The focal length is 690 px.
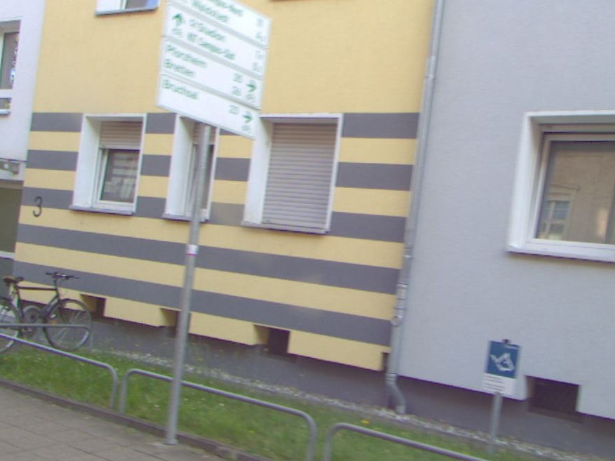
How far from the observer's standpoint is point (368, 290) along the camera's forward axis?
7751 mm

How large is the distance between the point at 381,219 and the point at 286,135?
1.97 metres

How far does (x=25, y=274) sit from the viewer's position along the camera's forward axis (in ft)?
36.4

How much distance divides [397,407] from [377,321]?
3.09 feet

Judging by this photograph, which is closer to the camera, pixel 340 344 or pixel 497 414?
pixel 497 414

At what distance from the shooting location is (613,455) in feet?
19.8

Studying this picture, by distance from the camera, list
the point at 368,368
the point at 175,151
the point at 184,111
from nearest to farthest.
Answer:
the point at 184,111 < the point at 368,368 < the point at 175,151

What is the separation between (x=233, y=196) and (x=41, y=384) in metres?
3.18

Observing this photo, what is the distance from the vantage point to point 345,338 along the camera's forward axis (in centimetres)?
781

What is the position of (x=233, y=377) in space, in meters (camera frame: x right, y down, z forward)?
(-0.92, 1.80, 8.84)

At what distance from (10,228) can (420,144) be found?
25.5ft

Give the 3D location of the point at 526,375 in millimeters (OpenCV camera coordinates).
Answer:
(2146, 1355, 6509)

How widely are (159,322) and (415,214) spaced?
13.2 ft

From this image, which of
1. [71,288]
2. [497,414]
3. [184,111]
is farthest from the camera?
[71,288]

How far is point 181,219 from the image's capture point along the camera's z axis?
945 cm

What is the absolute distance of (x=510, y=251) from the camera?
6.80 metres

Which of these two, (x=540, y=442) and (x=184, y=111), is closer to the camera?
(x=184, y=111)

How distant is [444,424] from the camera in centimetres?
644

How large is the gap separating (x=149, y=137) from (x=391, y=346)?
463 cm

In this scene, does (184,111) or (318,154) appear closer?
(184,111)

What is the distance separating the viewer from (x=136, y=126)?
10.6 metres

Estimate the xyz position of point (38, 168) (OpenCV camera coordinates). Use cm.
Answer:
(-401, -87, 1122)

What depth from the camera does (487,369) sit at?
6.78m
